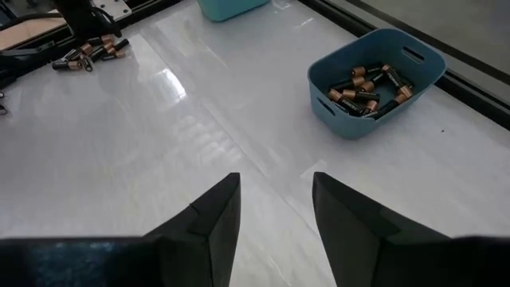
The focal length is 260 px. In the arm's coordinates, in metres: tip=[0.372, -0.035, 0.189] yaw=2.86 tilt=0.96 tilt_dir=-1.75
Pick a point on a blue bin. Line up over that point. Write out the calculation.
Blue bin: at (370, 82)
Spot straight below the gripper: (291, 261)
Error right in the picture: about 0.127 m
Error up in the picture: about 0.219 m
Picture right, in the arm's axes = (cos(yaw), sin(yaw)) = (cos(2.86), sin(2.86)) = (-0.961, 0.278)
Picture up, in the arm's axes = (-sin(yaw), cos(yaw)) = (-0.278, -0.961)
Move = error right * picture right + error up * picture up = 0.127 * (-0.961, 0.278) + 0.219 * (-0.278, -0.961) = (-0.183, -0.175) m
Goal = tip + move = (0.372, -0.035) + (-0.183, -0.175) = (0.189, -0.210) m
Distance to move = sqrt((-0.183)^2 + (-0.175)^2) = 0.253 m
Lined up already (within 0.02 m)? 0.253 >= 0.02, so no
